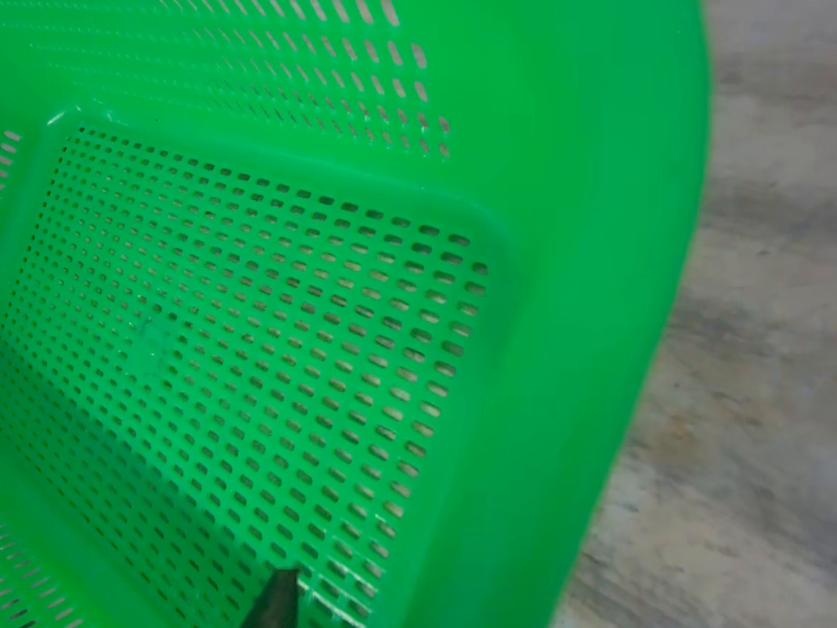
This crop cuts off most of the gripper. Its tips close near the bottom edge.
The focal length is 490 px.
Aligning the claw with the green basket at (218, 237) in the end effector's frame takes 2.8 in to the left and 0.9 in up.
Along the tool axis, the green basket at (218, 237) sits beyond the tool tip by 5.8 in.
